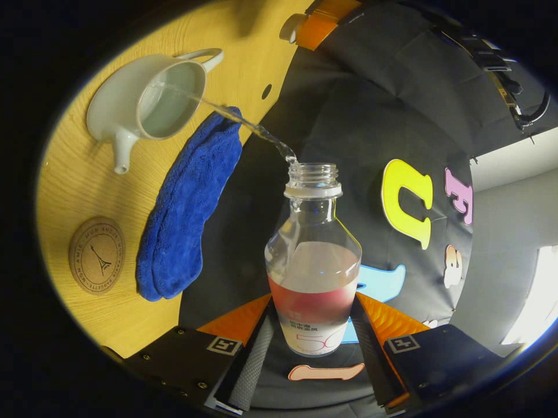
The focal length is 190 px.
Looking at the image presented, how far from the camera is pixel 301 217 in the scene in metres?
0.09

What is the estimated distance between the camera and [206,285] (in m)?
0.40

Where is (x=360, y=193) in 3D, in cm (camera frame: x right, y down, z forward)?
(24.7, -5.5, 53.1)

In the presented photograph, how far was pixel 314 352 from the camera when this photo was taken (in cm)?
10.5

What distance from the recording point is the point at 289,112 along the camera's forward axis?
0.55 metres

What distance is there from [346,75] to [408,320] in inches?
31.87

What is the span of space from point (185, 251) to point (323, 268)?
27.0cm

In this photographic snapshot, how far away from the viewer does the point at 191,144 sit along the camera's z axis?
9.09 inches

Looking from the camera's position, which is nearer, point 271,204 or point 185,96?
point 185,96

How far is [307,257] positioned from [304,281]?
0.01m

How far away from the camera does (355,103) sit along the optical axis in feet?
1.77

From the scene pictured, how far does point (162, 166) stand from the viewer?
0.644 ft

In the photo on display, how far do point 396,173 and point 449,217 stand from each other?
16.51 inches

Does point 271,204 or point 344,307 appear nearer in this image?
point 344,307

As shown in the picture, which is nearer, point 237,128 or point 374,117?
point 237,128

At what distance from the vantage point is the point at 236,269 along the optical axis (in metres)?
0.42

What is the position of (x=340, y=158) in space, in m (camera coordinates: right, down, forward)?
(0.197, -0.191, 0.564)

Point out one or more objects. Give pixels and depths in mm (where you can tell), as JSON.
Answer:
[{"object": "clear water bottle", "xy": [313, 255]}, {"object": "round cork coaster", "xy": [96, 255]}, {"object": "white teapot", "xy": [140, 104]}, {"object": "wooden table", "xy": [73, 174]}, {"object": "folded blue towel", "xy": [189, 204], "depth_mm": 254}]
